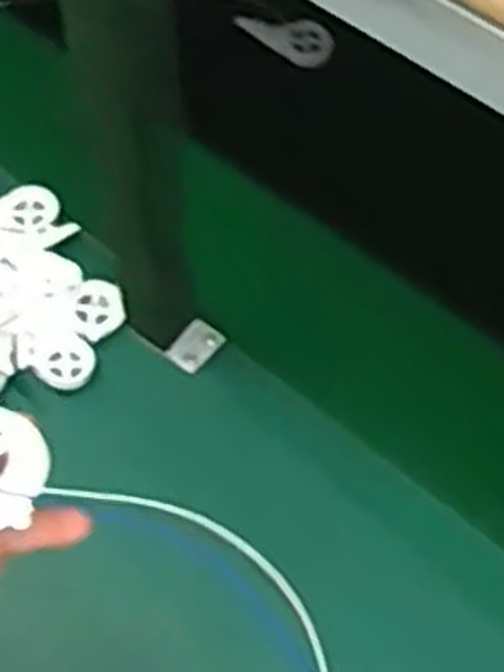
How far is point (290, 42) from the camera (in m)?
1.00
